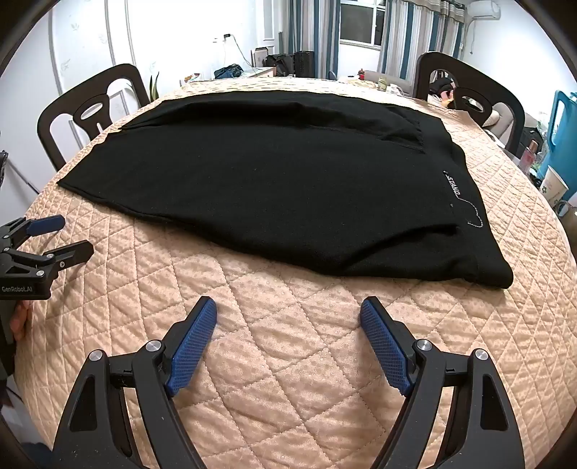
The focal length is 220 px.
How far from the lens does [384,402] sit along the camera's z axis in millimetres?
82

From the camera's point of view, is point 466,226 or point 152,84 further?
point 152,84

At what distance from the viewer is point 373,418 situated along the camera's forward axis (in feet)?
0.255

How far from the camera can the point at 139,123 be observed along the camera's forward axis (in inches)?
12.12

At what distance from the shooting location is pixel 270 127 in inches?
9.31

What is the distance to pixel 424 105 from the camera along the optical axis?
40.5 centimetres

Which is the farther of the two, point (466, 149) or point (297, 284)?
point (466, 149)

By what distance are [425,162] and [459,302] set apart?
0.499ft

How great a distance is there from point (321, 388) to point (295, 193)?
12.8 centimetres

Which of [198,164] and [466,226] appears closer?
[466,226]

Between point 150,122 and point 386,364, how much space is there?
0.440 meters

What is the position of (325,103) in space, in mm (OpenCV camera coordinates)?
(60, -213, 291)

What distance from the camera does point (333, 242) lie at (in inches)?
5.18

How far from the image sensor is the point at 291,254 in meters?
0.131

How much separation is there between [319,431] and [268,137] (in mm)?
252

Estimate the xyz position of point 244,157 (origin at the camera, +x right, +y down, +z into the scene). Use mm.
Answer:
(-40, -79, 197)

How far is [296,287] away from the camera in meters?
0.125

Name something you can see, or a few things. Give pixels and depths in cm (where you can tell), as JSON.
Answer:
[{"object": "white logo", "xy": [455, 188], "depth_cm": 16.8}, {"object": "paper cup", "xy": [555, 188]}, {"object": "pants", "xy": [274, 188], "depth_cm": 16.6}]
